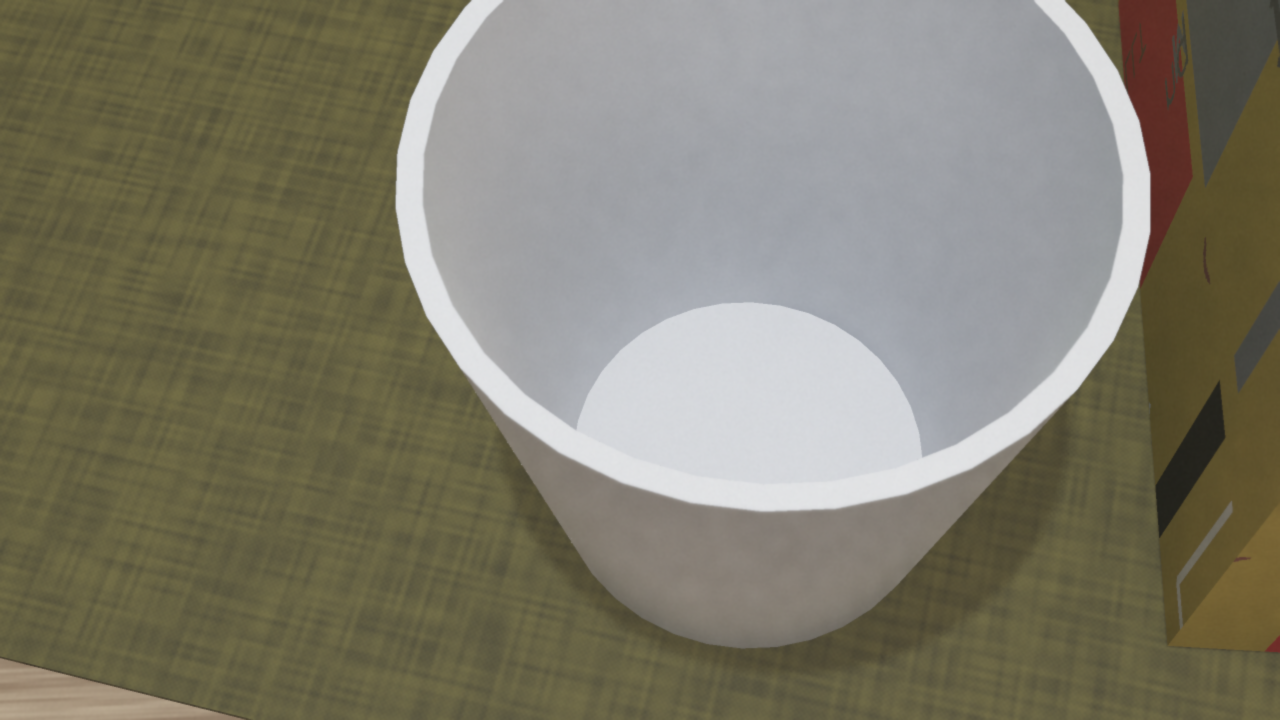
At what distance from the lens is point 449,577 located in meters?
0.262

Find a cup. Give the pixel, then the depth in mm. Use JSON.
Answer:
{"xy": [770, 275], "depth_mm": 273}

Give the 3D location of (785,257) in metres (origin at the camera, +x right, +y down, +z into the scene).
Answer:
(0.023, -0.016, 0.269)

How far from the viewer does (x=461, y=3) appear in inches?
12.36

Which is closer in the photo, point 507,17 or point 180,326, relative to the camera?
point 507,17

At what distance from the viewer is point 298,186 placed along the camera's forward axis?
29.6cm

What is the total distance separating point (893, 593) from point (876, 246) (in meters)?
0.052

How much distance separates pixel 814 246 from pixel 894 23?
0.158 ft

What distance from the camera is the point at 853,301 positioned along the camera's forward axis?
27.0 cm

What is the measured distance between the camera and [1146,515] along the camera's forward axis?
26.5 centimetres

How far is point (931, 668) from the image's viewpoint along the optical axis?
25.4cm

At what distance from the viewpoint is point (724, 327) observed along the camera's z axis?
10.90 inches

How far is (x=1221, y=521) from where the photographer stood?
23.0 cm

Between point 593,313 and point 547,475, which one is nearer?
point 547,475

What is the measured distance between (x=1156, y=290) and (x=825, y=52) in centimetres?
7.4

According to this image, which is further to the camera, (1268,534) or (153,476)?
(153,476)

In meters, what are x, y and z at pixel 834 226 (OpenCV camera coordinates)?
(0.029, -0.020, 0.259)

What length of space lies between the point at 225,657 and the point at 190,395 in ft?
0.148
